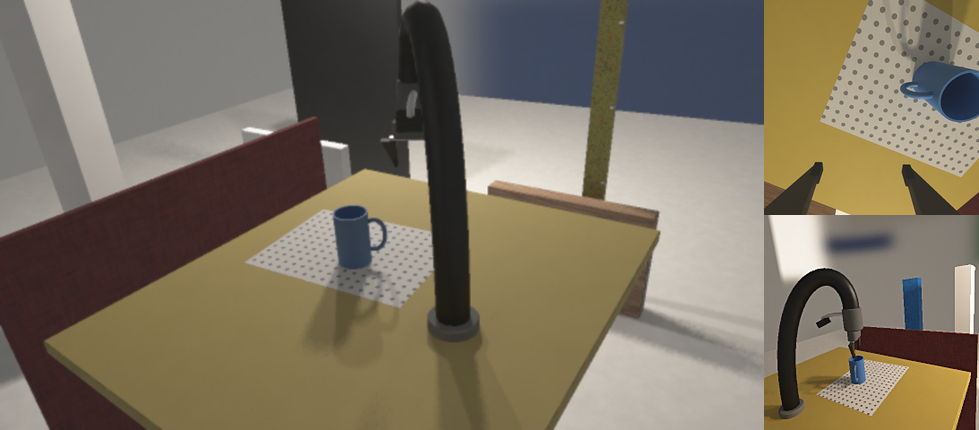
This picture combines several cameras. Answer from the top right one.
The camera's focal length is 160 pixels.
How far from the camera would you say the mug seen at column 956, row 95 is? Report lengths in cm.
28.1 cm or so.
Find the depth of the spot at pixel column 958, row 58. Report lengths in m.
I'd estimate 0.307 m.
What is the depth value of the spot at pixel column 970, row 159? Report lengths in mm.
The camera is 401 mm from the spot at pixel column 970, row 159.
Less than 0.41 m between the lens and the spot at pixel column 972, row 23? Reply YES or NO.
YES
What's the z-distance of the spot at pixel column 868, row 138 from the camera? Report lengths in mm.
361 mm from the camera.
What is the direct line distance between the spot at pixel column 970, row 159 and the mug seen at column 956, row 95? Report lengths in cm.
Roughly 21.4 cm.
